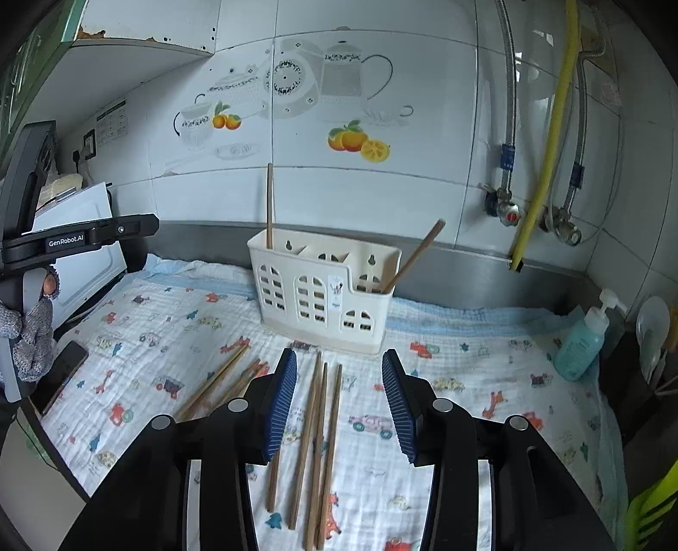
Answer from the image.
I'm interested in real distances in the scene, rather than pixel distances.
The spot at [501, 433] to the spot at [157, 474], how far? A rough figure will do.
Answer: 10cm
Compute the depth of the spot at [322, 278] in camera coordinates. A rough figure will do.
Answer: 31cm
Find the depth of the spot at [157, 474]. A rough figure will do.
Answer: 4cm
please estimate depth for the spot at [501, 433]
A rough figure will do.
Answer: 6cm
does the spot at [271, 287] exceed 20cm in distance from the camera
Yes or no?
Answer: yes
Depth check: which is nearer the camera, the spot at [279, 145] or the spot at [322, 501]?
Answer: the spot at [322, 501]
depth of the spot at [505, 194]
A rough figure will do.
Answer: 33cm
